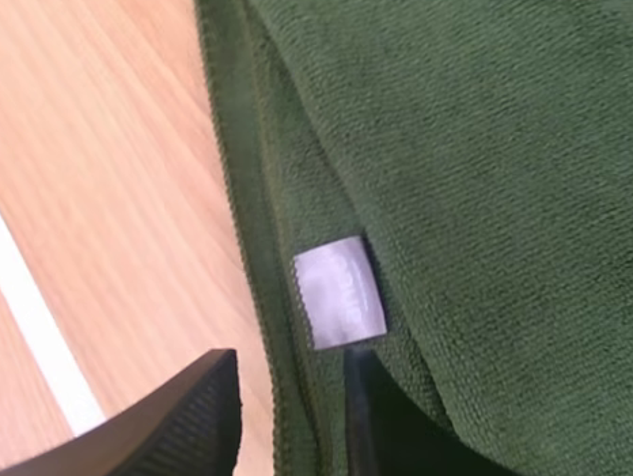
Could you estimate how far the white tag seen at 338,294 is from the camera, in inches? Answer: roughly 6.3 inches
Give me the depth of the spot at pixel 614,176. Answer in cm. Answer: roughly 15.6 centimetres
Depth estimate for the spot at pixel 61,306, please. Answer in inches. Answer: roughly 7.5 inches
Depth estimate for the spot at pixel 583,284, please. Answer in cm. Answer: roughly 15.1 centimetres
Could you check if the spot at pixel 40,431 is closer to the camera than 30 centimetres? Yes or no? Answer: yes
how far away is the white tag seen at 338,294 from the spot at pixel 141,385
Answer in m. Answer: roughly 0.077 metres
